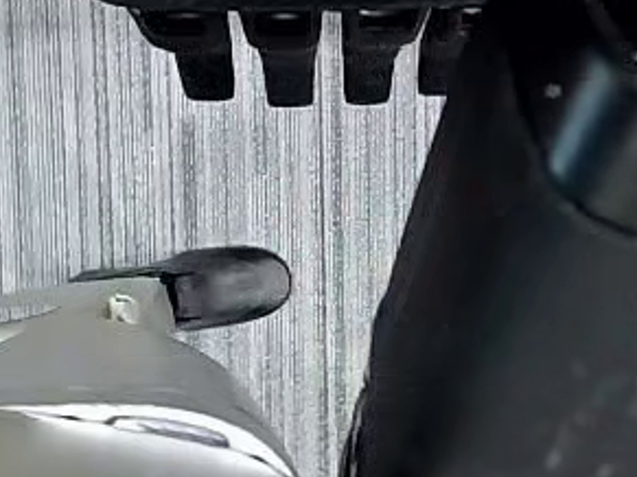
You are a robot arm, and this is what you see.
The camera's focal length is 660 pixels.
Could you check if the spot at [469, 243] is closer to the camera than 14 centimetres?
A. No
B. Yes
B
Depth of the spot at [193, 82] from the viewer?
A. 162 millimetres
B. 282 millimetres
A
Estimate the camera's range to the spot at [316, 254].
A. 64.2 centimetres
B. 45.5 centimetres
A
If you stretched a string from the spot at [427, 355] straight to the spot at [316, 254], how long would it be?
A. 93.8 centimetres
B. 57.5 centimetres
B
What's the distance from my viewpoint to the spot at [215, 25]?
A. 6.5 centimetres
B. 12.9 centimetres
B
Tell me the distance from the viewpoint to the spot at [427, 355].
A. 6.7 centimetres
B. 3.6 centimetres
A
